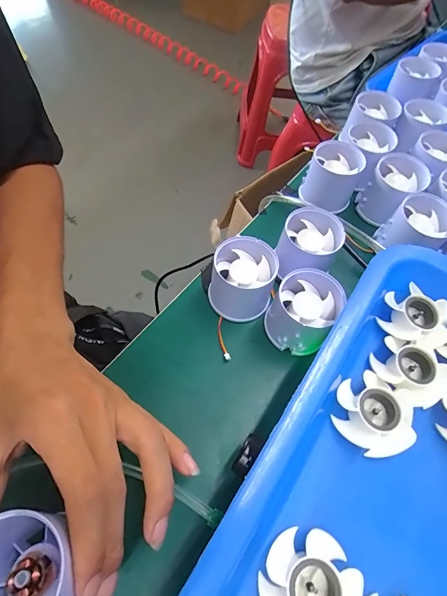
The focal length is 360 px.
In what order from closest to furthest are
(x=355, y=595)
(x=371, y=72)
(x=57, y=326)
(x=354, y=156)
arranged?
1. (x=355, y=595)
2. (x=57, y=326)
3. (x=354, y=156)
4. (x=371, y=72)

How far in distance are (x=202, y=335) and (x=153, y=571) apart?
164 mm

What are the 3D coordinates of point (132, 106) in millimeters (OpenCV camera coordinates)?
(-538, -1126, 2099)

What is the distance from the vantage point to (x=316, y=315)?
27.8 cm

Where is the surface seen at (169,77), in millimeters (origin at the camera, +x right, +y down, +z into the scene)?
(-291, -1194, 1929)

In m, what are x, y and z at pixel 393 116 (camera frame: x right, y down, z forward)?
(0.194, -0.208, 0.407)

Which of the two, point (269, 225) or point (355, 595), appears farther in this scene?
point (269, 225)

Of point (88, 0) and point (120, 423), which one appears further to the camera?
point (88, 0)

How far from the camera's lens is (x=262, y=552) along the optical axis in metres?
0.173

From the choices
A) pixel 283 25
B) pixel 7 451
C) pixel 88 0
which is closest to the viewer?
pixel 7 451

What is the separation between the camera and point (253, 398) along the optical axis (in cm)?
28.0

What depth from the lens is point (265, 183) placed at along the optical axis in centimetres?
104.8

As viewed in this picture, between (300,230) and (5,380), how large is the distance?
0.822 feet

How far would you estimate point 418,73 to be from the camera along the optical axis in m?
0.450

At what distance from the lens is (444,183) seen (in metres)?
0.358

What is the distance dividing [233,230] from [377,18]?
1.739 ft

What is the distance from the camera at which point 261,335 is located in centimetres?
30.9

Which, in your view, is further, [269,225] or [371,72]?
[371,72]

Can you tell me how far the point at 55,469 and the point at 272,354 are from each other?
0.605 feet

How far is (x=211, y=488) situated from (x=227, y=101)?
1.890 metres

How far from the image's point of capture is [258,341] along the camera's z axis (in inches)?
12.09

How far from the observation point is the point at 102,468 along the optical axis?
0.572ft

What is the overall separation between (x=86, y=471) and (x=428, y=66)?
568mm
